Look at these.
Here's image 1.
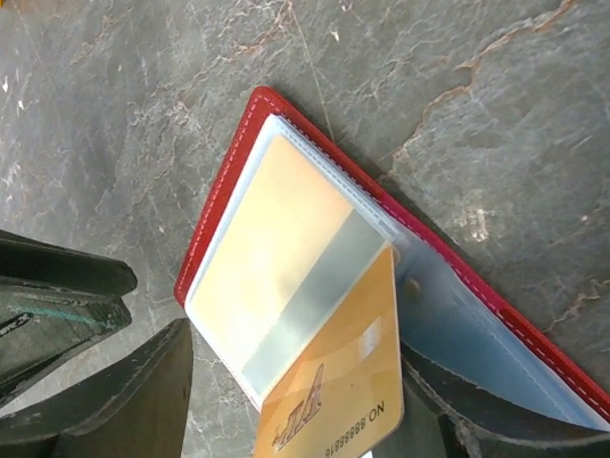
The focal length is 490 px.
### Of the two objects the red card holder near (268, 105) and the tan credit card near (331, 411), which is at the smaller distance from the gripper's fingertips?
the tan credit card

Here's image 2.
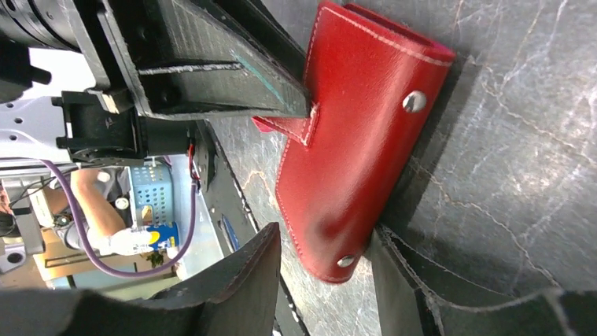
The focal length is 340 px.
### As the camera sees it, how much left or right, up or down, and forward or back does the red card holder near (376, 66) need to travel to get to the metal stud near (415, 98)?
0.011 metres right; 0.013 metres down; 0.007 metres back

